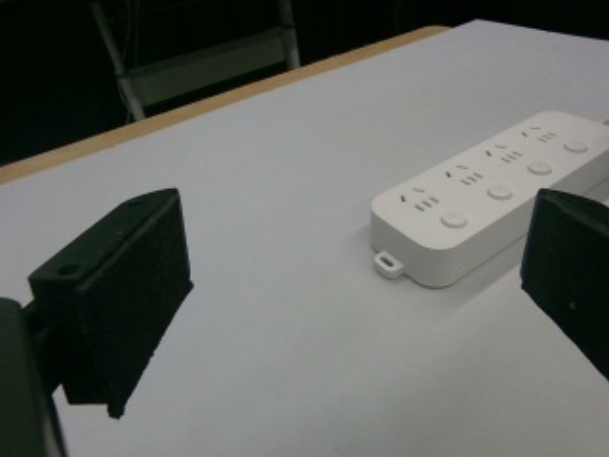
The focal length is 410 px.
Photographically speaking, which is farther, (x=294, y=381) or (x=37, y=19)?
(x=37, y=19)

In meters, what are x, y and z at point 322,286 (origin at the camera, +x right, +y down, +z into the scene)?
(0.012, 0.037, 0.260)

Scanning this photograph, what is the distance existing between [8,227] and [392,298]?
33.3cm

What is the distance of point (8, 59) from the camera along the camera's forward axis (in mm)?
1531

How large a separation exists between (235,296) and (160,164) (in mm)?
213

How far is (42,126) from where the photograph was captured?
1.659 meters

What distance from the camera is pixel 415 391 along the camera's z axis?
19.7cm

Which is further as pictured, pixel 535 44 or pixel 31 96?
pixel 31 96

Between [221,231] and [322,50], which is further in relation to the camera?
[322,50]

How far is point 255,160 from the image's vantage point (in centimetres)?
39.9

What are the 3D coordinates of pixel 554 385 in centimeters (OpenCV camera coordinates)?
(11.8, 7.4, 18.8)

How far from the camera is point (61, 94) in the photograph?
64.13 inches

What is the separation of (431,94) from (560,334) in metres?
0.338

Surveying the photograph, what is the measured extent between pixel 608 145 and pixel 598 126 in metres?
0.029

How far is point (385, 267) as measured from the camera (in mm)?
253

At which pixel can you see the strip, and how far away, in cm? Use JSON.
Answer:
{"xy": [495, 195], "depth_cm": 25.5}

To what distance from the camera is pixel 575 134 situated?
29.9 centimetres

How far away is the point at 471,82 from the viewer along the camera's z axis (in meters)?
0.484
